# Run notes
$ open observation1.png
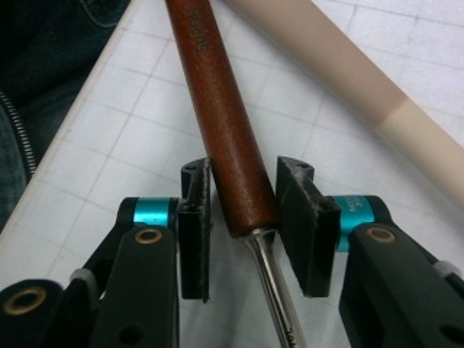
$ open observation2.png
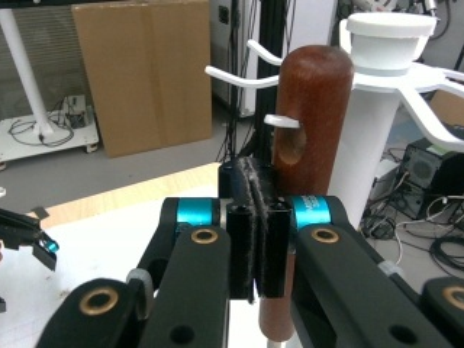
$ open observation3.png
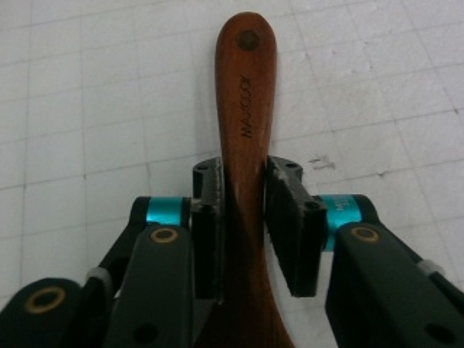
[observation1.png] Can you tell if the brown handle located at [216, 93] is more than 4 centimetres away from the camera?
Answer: Yes.
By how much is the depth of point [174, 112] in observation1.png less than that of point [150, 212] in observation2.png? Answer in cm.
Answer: 53.3 centimetres.
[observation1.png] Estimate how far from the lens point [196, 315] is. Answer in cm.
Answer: Approximately 10.5 centimetres.
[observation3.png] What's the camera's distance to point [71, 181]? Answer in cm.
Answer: Approximately 11.5 centimetres.
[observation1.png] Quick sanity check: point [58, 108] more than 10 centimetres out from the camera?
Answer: Yes.
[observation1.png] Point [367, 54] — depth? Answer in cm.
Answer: Approximately 12.9 centimetres.
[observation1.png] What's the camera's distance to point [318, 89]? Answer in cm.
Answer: Approximately 12.6 centimetres.
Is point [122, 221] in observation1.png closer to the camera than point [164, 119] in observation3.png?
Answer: Yes.
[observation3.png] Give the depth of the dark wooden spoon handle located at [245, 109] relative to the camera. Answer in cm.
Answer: Approximately 10.0 centimetres.
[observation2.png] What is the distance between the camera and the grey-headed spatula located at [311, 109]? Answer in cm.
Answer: Approximately 9.0 centimetres.
